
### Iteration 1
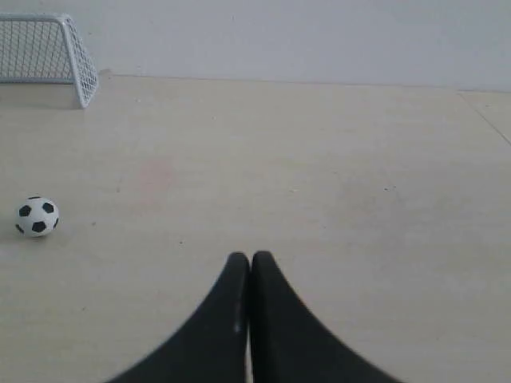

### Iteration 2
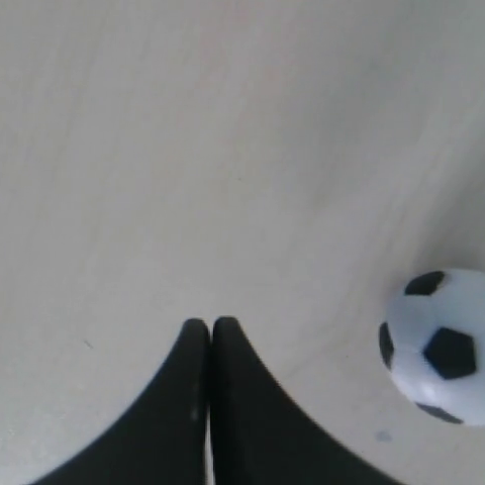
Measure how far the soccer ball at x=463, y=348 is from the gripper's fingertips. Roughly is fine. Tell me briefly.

My estimate: 2 inches.

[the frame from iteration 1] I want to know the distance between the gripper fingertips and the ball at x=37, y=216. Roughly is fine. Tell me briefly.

It measures 11 inches.

